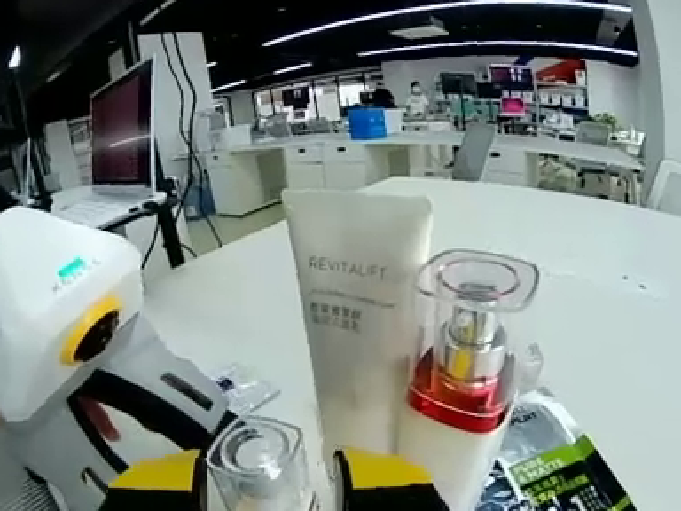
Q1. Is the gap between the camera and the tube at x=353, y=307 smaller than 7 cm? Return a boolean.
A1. False

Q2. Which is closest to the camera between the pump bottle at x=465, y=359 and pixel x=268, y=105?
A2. The pump bottle at x=465, y=359 sits closer.

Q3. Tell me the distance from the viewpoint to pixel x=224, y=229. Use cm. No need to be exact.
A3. 324 cm, roughly.

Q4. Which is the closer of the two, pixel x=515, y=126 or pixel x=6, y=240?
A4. pixel x=6, y=240

